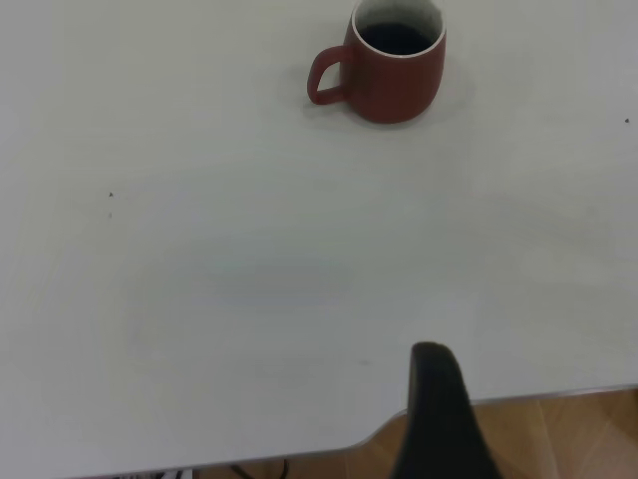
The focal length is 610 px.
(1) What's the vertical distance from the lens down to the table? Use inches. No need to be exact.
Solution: 18 inches.
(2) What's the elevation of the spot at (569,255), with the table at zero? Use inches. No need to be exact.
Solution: 0 inches.
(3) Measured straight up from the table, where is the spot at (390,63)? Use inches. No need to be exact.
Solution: 3 inches.
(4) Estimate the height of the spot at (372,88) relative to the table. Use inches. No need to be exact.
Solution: 2 inches.
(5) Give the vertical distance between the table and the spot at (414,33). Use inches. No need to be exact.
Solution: 2 inches.
